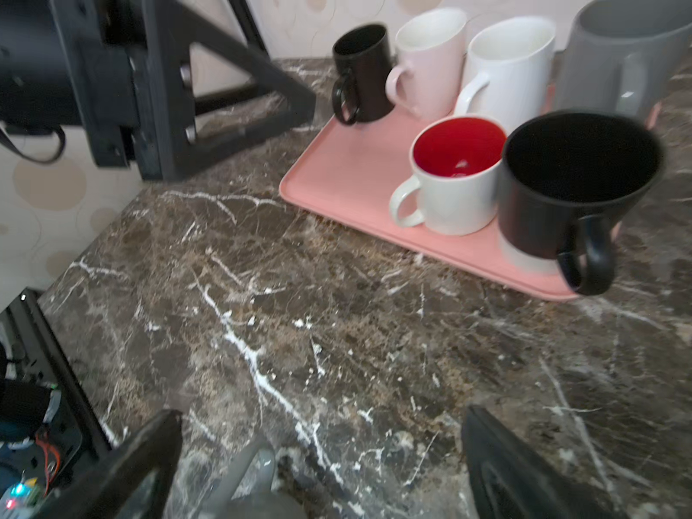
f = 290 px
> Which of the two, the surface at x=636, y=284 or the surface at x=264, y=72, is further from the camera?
The surface at x=636, y=284
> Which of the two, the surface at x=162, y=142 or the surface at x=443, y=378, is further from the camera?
The surface at x=443, y=378
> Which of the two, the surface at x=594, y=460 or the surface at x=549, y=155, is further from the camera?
The surface at x=549, y=155
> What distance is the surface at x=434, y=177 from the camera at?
About 26.4 cm
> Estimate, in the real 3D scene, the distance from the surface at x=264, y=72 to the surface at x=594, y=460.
About 30.1 cm
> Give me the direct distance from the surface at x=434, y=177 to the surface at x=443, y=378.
About 16.3 cm
